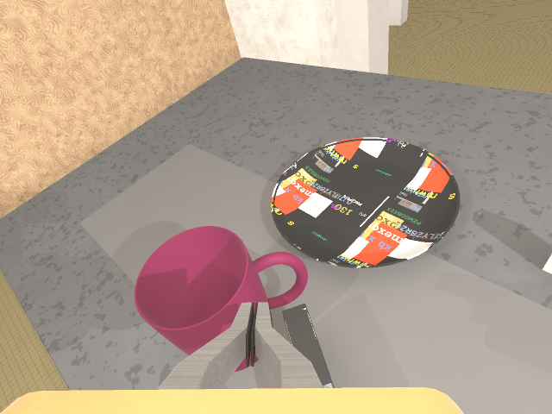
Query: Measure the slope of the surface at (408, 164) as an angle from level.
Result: Approximately 26°
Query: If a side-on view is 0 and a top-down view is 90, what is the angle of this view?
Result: Approximately 44°
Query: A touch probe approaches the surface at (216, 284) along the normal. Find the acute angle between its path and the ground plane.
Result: Approximately 6°
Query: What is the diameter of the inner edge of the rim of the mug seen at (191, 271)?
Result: Approximately 0.084 m
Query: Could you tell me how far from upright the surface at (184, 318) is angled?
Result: Approximately 5°
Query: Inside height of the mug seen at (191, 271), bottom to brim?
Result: Approximately 0.098 m
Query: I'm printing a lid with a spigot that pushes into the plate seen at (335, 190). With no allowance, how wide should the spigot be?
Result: Approximately 0.200 m
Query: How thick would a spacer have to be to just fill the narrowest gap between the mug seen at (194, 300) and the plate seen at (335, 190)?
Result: Approximately 0.037 m
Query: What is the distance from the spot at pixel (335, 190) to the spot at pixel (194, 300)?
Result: Approximately 0.210 m
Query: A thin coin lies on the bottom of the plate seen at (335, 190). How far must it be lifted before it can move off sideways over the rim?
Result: Approximately 0.017 m
